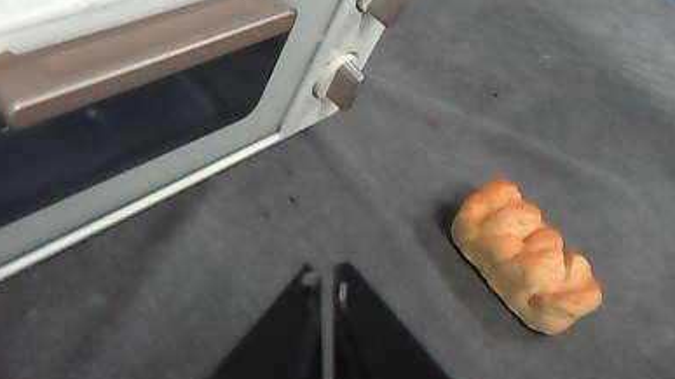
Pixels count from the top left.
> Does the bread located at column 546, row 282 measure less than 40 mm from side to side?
no
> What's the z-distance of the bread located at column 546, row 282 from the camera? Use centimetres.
50.1
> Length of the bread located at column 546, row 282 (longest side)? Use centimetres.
10.4
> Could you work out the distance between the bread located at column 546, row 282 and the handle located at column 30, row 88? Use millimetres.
355
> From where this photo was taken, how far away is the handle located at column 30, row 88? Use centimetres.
26.6
